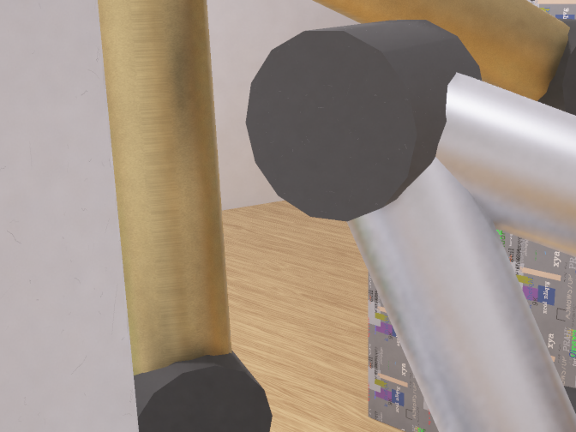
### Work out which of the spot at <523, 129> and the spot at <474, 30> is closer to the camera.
The spot at <523, 129> is in front.

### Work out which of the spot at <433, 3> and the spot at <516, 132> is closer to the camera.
The spot at <516, 132> is in front.

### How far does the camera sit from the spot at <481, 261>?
The spot at <481, 261> sits about 0.415 m away.

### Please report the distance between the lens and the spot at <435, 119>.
Roughly 0.397 m.

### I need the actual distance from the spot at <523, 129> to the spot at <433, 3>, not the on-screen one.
They're about 0.220 m apart.

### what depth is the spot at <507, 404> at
0.413 m or so.

